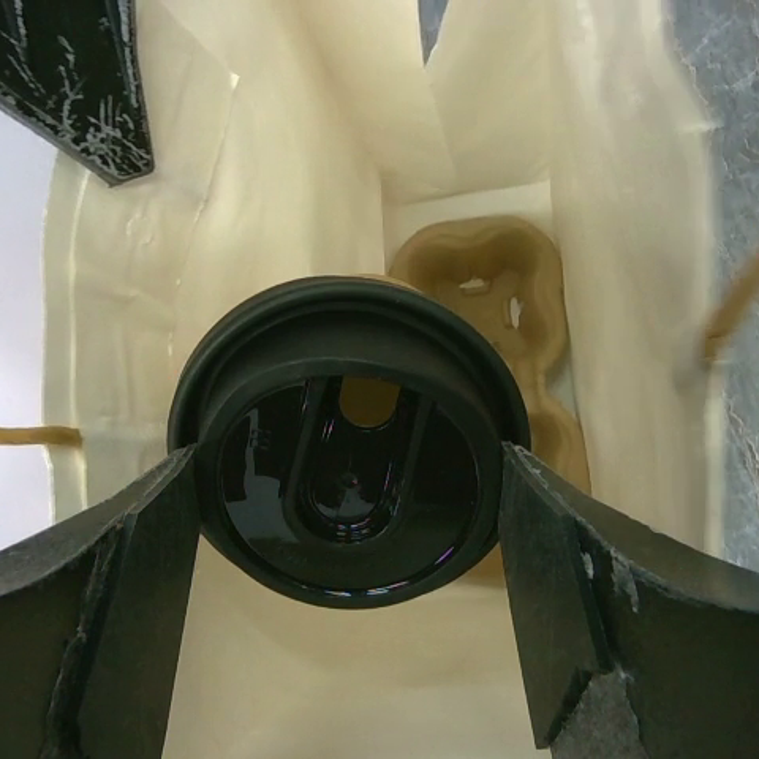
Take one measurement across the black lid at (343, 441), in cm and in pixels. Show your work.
Physical span ≈ 7.7 cm
Endpoints: (290, 595), (398, 287)
Span in pixels = √((398 − 290)² + (595 − 287)²) = 326 px
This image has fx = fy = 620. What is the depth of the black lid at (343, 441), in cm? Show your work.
Depth = focal length × physical span / span in pixels = 620 × 7.7 / 326 = 14.6 cm
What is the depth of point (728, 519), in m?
0.342
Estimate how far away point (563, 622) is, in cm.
9.5
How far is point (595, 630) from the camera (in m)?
0.082
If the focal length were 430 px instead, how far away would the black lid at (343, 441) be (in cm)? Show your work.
Depth = focal length × physical span / span in pixels = 430 × 7.7 / 326 = 10.2 cm
